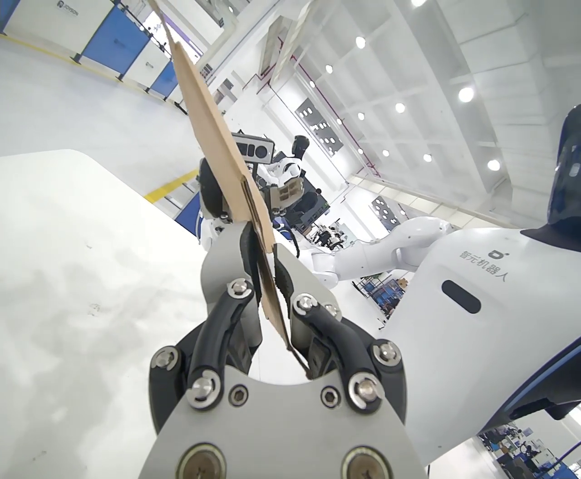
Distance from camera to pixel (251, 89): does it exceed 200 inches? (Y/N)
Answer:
Y
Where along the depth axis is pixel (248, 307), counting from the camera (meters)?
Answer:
0.087 meters
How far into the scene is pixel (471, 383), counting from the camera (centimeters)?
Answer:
27.5 centimeters
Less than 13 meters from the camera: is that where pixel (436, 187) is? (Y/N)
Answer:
Y
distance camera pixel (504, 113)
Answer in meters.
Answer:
3.202 meters
